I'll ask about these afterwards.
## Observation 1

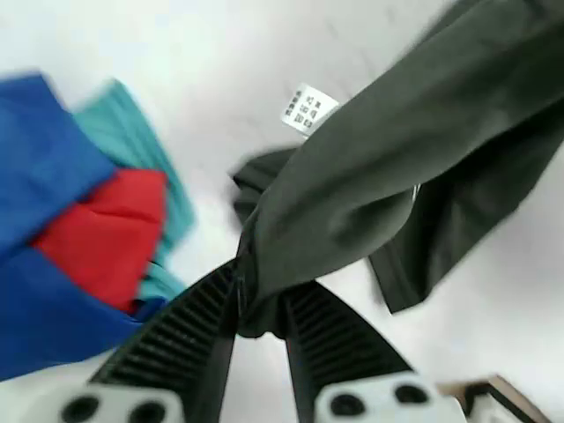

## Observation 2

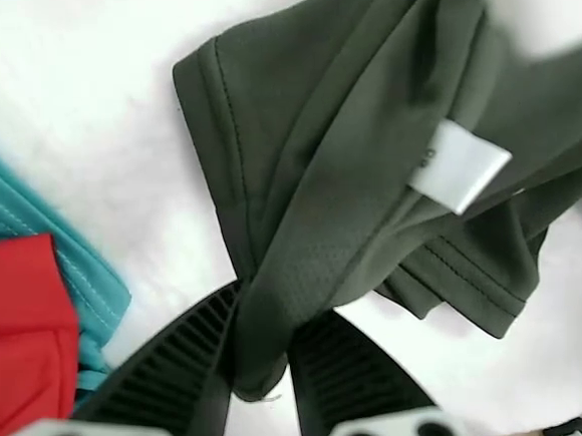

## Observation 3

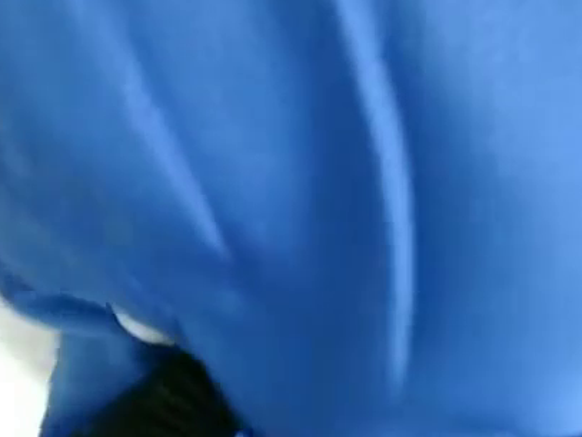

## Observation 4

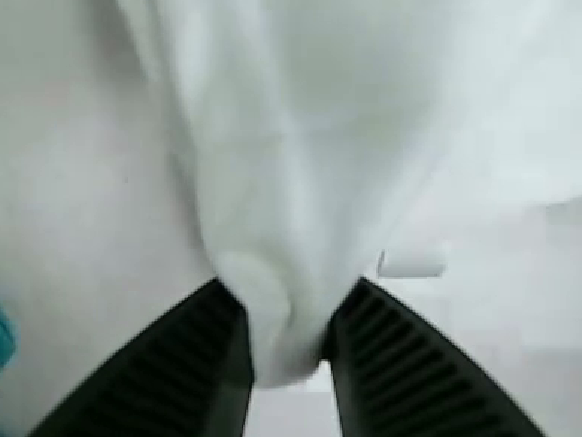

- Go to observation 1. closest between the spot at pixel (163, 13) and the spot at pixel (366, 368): The spot at pixel (366, 368)
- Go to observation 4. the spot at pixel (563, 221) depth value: 20.0 cm
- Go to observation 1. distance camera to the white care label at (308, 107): 25.6 cm
